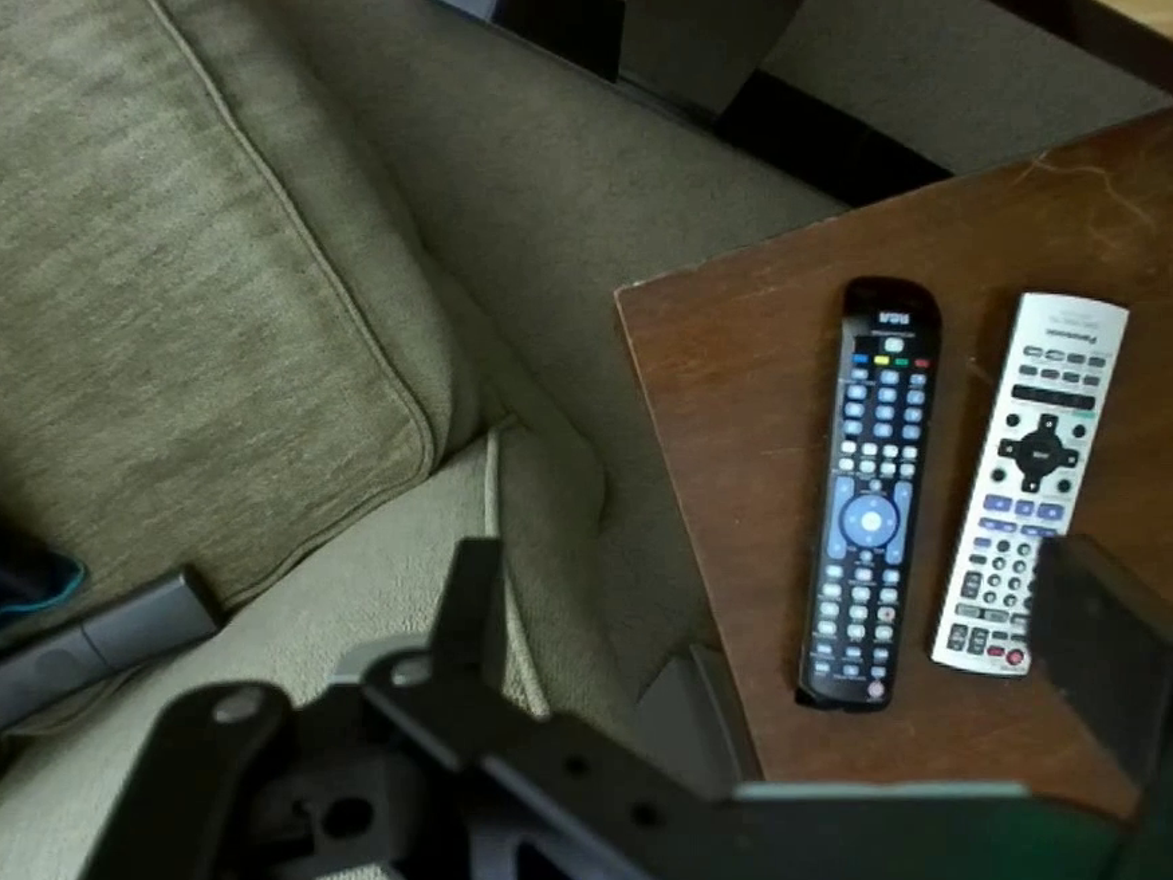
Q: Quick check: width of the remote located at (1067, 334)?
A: 51 millimeters
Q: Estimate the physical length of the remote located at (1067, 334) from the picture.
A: 193 millimeters
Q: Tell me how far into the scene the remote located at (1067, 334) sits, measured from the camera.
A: 466 millimeters
